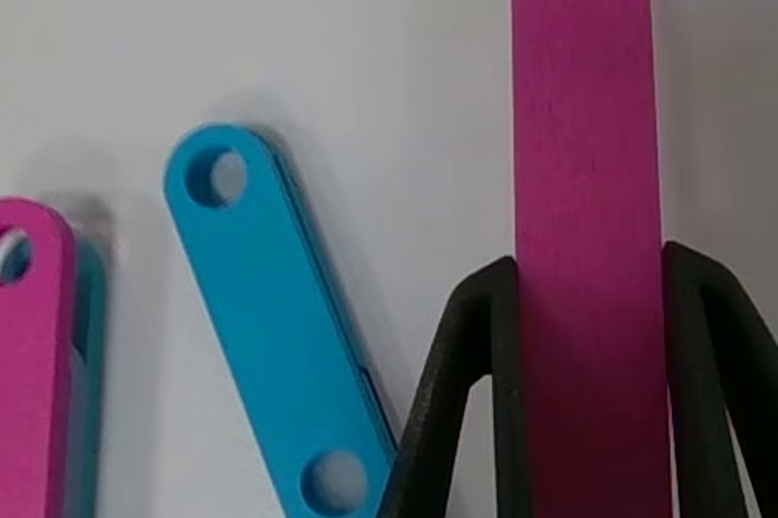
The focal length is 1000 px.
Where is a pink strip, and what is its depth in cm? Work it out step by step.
Location: (586, 274)
Edge pixels: (518, 277), (662, 271)
Size in pixels = sqrt((662 - 518)^2 + (277 - 271)^2) = 144 px
Real size: about 1.8 cm
Distance = focal length * real size / size in pixels = 1000 * 1.8 / 144 = 12.5 cm
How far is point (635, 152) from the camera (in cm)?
12.7
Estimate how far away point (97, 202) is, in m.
0.165
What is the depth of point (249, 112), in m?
0.163
